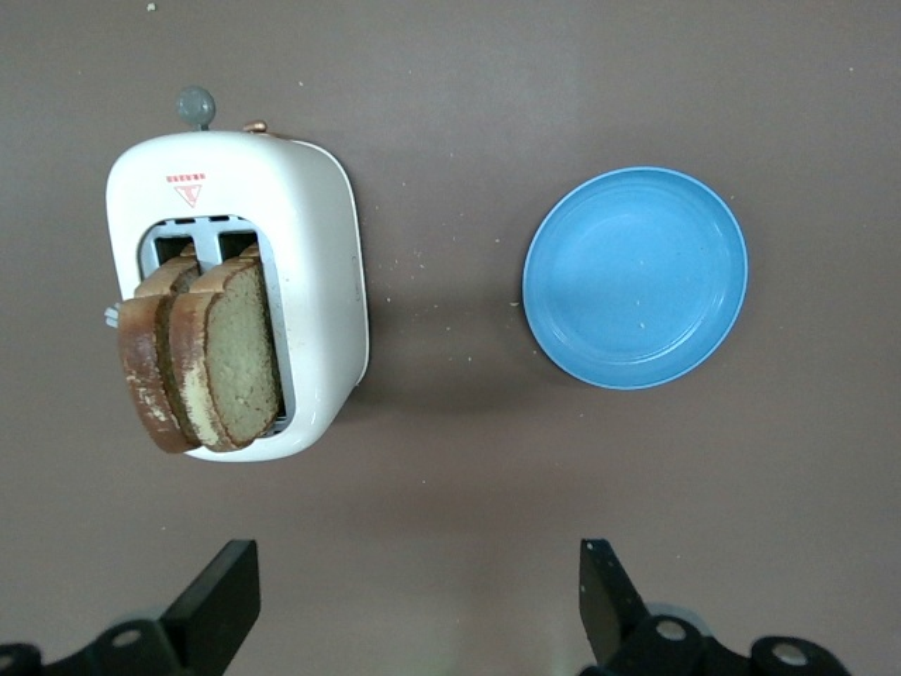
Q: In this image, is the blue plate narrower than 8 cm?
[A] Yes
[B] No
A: [B] No
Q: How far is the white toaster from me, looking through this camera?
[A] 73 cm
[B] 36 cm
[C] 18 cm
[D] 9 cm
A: [B] 36 cm
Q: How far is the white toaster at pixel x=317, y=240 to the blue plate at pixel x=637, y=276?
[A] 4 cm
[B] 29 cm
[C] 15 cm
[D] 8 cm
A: [B] 29 cm
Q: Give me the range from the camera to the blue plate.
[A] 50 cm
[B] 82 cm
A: [A] 50 cm
